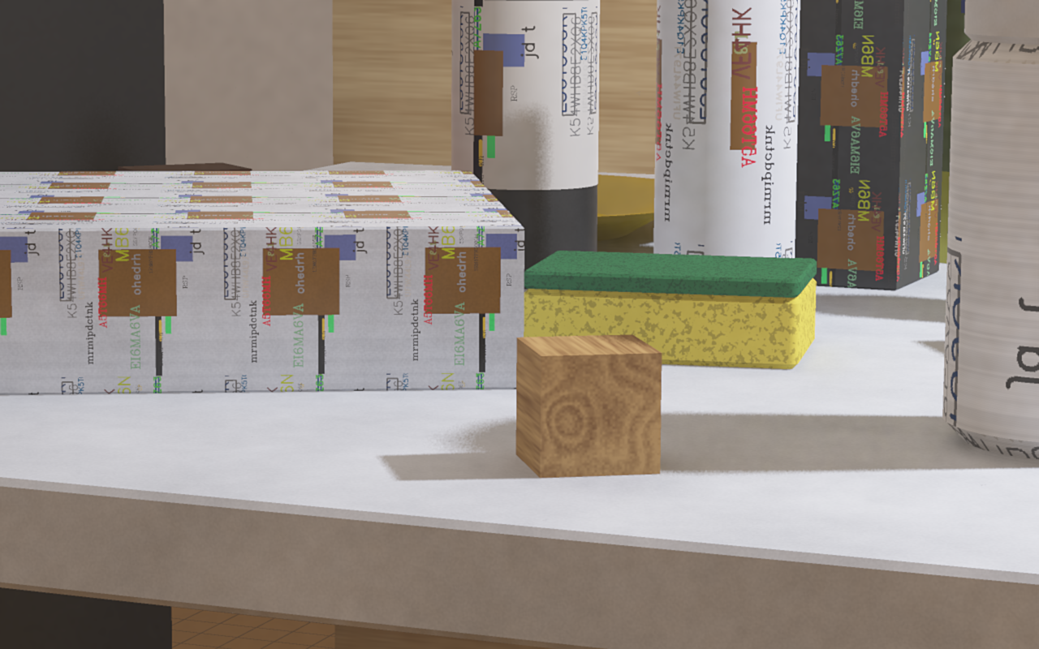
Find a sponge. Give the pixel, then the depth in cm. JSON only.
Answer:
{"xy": [679, 304], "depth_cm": 89.7}

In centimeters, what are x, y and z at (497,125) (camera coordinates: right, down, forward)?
(-0.9, -7.9, 107.8)

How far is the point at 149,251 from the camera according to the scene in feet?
2.74

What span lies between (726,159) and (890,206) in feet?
0.39

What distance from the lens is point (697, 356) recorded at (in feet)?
2.95

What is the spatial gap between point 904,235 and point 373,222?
313 millimetres

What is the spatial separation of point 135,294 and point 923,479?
0.850 feet

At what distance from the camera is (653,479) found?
0.72m

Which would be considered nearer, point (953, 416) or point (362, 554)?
point (362, 554)

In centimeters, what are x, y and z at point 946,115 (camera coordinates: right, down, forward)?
(18.4, -9.0, 116.8)

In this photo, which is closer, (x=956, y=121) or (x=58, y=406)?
(x=956, y=121)

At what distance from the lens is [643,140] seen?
1583 millimetres

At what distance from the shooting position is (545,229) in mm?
1084

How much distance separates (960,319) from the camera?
75.7 cm

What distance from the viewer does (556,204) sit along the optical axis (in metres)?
1.08

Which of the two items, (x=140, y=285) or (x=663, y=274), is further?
(x=663, y=274)

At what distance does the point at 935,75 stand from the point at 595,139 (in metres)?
0.15

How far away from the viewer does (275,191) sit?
3.116ft
